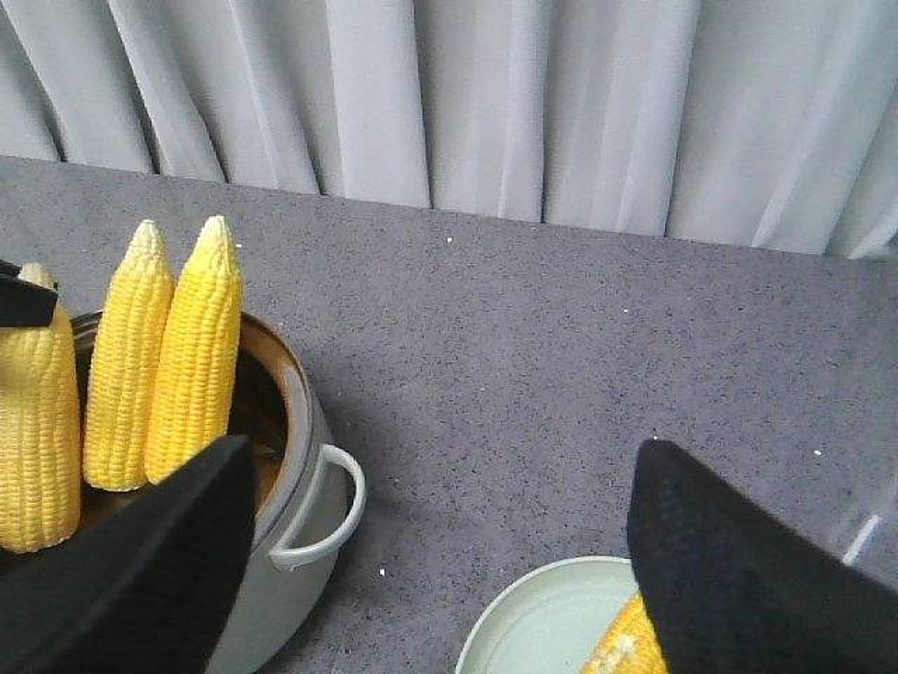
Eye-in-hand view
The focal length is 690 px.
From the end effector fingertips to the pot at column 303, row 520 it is 288 millimeters.
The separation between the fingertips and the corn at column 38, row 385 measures 344 millimeters.
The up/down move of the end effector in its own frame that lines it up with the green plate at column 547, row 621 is 267 millimeters down.
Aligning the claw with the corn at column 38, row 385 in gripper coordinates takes 223 millimeters left and 101 millimeters down.
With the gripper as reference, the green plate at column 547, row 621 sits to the right.
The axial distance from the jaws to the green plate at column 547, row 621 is 239 millimeters.
